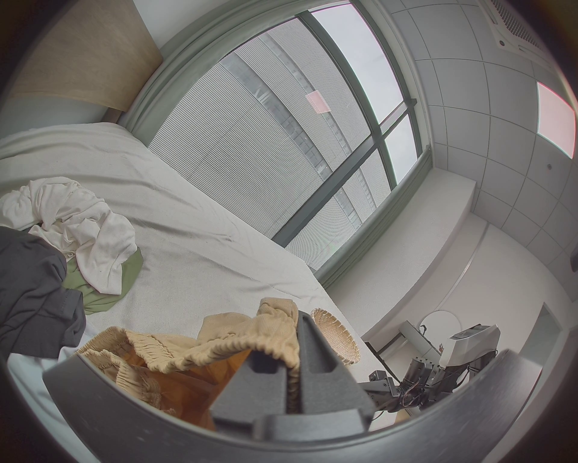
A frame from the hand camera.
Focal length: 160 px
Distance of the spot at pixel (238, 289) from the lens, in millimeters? 466 mm
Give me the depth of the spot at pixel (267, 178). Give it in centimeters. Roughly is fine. 126 cm
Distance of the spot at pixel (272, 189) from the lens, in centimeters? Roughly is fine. 133 cm
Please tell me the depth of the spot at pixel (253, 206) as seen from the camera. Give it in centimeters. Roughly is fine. 132 cm
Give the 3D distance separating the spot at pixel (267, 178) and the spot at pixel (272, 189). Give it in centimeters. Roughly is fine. 11 cm
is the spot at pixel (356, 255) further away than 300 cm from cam no
